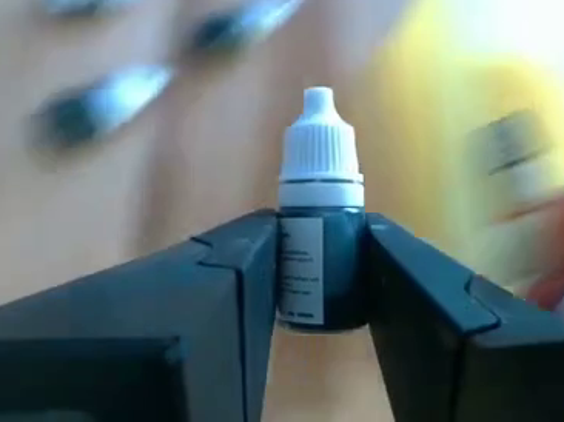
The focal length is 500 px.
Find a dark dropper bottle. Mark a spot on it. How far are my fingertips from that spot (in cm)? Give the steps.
Where the fingertips would meet: at (324, 231), depth ≈ 10.9 cm
Dark dropper bottle: at (322, 214), depth ≈ 9.4 cm
Ahead = object depth − fingertip depth = 9.4 − 10.9 = -1.5 cm
Right of the fingertips ≈ -0.2 cm
Down from the fingertips ≈ -0.6 cm
Straight-line distance = √(ahead² + right² + down²) = √((-1.5)² + (-0.2)² + (-0.6)²) = 1.6 cm
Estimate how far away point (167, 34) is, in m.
0.22
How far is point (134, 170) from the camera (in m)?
0.20
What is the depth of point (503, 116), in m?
0.26
